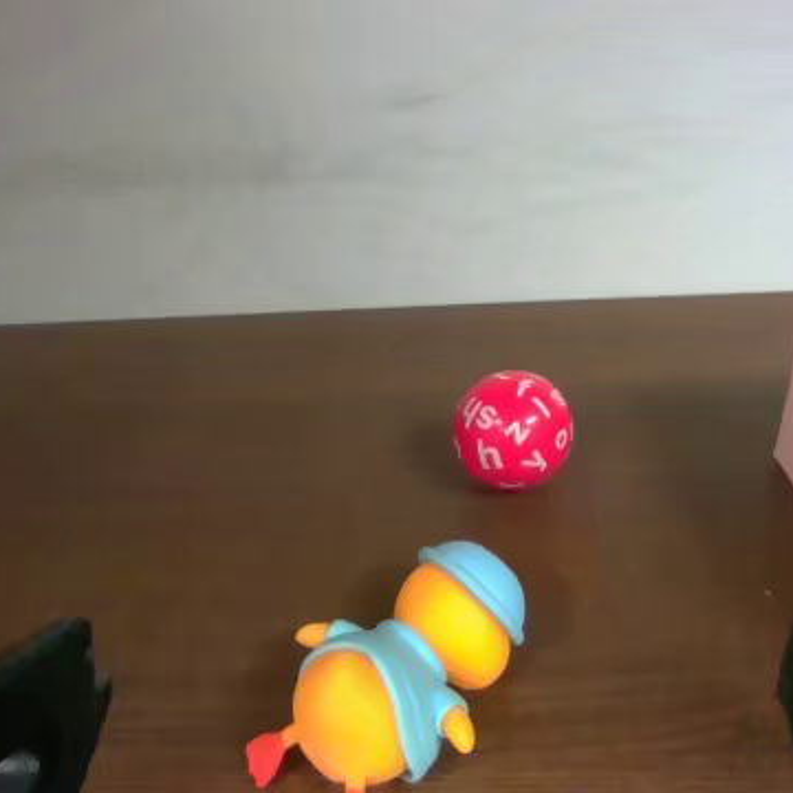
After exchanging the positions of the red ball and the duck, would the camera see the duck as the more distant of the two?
yes
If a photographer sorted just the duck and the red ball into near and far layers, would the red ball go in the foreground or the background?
the background
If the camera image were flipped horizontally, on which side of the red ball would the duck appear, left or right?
right
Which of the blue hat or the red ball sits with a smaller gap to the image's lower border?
the blue hat
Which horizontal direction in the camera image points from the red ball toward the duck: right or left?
left
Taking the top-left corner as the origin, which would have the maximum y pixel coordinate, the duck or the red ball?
the duck
